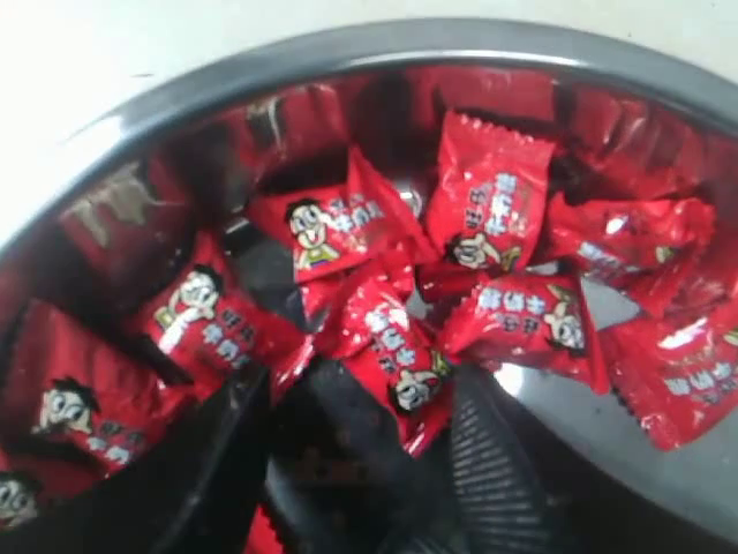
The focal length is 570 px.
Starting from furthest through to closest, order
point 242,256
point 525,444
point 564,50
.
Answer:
point 242,256
point 564,50
point 525,444

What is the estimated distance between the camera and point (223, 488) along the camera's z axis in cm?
8.3

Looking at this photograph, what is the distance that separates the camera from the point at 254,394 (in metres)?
0.099

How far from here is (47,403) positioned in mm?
108

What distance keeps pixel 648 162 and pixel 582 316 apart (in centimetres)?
3.7

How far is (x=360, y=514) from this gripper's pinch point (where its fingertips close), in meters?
0.028

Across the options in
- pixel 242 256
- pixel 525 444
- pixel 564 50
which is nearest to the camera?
pixel 525 444

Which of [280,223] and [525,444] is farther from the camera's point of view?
[280,223]

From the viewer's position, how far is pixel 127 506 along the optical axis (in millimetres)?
67

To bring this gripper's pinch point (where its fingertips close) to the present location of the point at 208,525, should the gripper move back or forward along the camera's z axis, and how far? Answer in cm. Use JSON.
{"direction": "back", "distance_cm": 4.5}

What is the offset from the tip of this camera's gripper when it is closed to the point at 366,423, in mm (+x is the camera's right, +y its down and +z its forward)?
(0, 7, 10)

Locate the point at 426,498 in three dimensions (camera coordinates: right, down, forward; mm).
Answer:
(13, 55, 129)

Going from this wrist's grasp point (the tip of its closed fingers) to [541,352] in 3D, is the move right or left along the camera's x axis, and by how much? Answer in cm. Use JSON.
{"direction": "right", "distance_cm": 3.7}

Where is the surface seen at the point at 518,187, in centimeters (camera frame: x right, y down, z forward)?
(3.2, -1.4, 12.1)

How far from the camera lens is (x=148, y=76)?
0.141 m

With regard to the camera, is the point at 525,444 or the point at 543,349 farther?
the point at 543,349

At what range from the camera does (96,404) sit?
0.108 metres

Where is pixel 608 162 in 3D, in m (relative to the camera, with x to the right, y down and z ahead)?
(0.055, -0.021, 0.130)

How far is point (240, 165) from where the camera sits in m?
0.118

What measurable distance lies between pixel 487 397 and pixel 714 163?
68 millimetres

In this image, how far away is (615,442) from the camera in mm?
133

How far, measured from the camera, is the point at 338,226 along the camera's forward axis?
117mm

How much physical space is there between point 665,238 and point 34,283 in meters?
0.127

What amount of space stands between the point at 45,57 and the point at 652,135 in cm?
14.2

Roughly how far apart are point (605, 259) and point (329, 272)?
0.189 ft

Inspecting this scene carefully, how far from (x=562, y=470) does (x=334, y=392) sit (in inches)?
2.44
